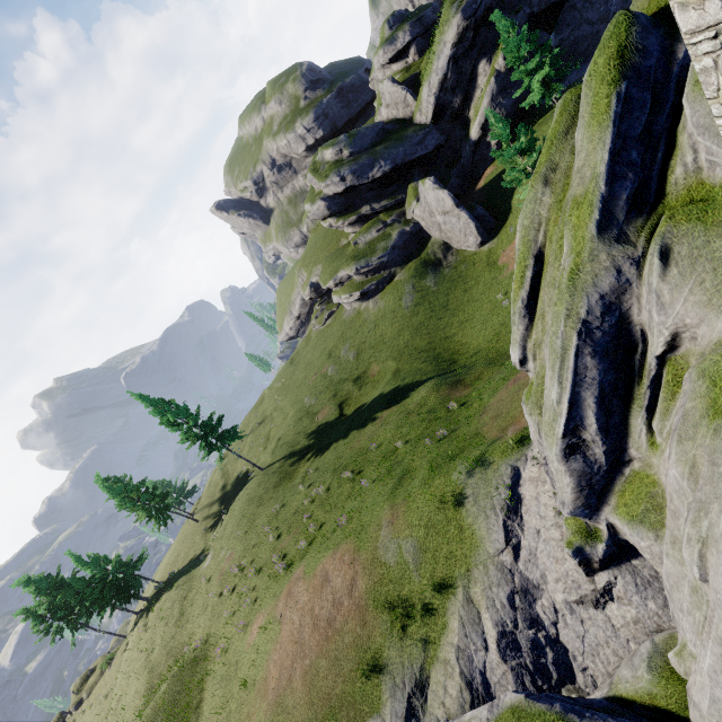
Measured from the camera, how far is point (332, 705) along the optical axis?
14516 millimetres

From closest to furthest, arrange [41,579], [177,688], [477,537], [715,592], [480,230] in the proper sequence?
[715,592] < [477,537] < [177,688] < [480,230] < [41,579]

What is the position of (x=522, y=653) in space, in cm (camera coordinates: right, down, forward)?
(523, 947, 1167)

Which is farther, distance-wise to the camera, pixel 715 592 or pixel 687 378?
pixel 687 378

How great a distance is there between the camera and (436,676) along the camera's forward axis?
1290 cm

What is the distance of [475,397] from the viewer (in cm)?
2370

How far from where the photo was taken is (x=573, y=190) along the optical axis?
7996 mm

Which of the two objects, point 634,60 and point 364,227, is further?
point 364,227

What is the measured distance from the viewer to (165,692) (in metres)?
24.2

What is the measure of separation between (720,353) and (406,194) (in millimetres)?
43289

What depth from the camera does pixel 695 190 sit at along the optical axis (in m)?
6.62

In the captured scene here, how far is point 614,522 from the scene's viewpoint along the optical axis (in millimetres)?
9328

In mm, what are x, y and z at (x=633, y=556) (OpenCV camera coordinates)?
(7453, 5354, 9875)

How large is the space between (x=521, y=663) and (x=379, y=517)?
812 centimetres

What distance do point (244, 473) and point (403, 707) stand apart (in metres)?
38.1

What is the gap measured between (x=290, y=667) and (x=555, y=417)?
17456mm

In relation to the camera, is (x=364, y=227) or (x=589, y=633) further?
(x=364, y=227)

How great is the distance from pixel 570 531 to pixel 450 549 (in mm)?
5550

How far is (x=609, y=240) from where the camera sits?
23.8ft

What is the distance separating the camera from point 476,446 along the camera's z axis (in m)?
17.3

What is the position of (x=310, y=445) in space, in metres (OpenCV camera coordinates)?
(-5.17, 8.66, 37.19)

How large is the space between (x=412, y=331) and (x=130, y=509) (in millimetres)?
41352

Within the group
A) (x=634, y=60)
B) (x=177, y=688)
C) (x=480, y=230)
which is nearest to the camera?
(x=634, y=60)
